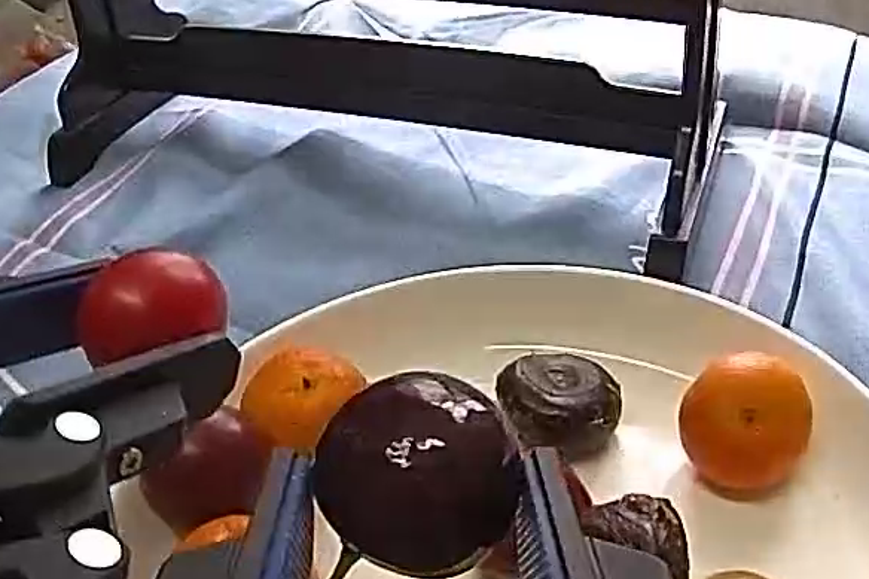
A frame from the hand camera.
| estimated 3D distance, the dark purple fruit at <418, 471> to the wrinkled brown fruit at <555, 399> | 185 millimeters |
| the dark purple fruit at <418, 471> est. width | 27 millimeters |
| nearest to cam (the dark purple fruit at <418, 471>|the wrinkled brown fruit at <555, 399>) | The dark purple fruit |
